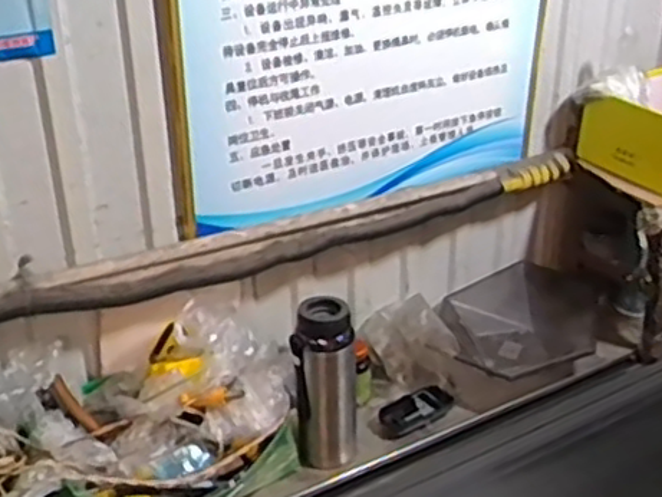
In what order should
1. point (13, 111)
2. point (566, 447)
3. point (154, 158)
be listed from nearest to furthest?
point (13, 111) → point (154, 158) → point (566, 447)

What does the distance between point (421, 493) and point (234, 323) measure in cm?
32.9

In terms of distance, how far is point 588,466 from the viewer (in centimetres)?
109.8

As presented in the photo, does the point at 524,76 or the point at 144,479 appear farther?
the point at 524,76

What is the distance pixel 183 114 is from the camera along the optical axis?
3.342 feet

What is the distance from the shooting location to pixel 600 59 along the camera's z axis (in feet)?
4.04

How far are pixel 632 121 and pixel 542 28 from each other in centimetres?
18.4

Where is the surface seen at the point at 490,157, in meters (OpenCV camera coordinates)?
(0.236, -0.135, 1.235)

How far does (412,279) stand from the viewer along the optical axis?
130.5 cm

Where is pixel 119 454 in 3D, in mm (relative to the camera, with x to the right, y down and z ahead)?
(-250, 244, 991)

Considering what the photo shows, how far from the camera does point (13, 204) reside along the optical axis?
0.96 metres

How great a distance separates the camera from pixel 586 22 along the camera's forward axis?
3.933ft

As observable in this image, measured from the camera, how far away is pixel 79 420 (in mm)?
1008

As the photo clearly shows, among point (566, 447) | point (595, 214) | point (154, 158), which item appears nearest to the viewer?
point (154, 158)

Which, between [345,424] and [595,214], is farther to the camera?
[595,214]

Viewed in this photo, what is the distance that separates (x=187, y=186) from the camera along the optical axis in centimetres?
105.8

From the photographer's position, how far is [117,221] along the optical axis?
3.403 feet

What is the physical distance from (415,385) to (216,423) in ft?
1.01

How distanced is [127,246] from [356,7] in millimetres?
417

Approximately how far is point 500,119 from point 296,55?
1.120 ft

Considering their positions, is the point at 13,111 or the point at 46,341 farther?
the point at 46,341

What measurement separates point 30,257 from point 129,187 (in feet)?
0.47

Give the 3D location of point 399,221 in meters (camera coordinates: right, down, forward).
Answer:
(0.100, -0.039, 1.216)
